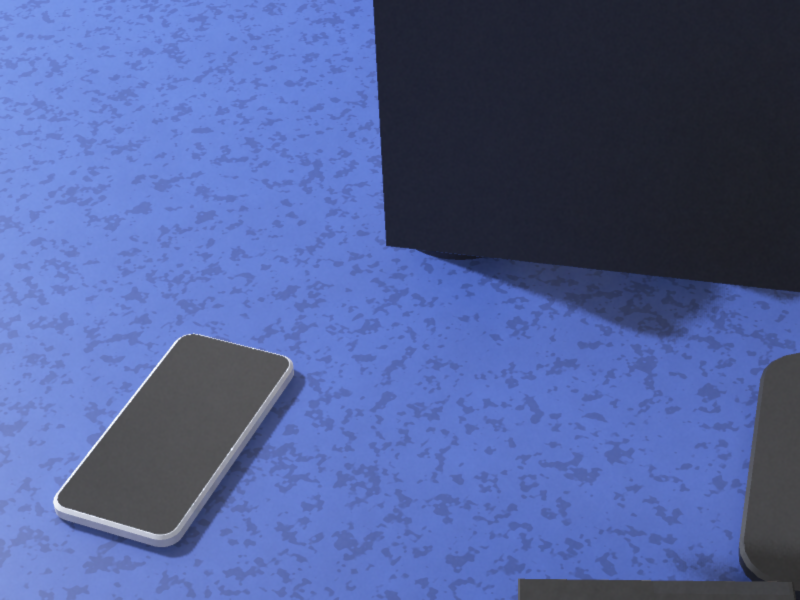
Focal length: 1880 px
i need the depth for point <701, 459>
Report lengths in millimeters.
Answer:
Roughly 946 millimetres from the viewpoint.
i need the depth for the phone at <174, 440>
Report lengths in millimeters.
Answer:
I'd estimate 959 millimetres.
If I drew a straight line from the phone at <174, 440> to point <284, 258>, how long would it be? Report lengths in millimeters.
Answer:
They're about 168 millimetres apart.
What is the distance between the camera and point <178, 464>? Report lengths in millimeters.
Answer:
The camera is 945 millimetres from point <178, 464>.
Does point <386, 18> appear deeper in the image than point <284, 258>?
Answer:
Nope.
